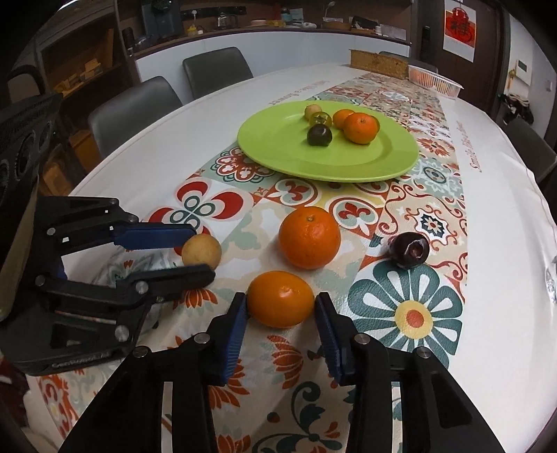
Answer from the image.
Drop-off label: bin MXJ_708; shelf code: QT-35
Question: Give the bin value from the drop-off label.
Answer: MXJ_708

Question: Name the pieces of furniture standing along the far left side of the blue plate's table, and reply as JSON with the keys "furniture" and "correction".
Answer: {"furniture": "chairs", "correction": "the plate on the table is green, not blue"}

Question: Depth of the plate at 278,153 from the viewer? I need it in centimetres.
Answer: 21.3cm

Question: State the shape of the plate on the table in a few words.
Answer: Round, like a disc

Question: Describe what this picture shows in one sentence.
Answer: A robot gripper reaches over a white table with a floral patterned runner, where round fruits sit on the runner and on a plate, with chairs and shelving behind.

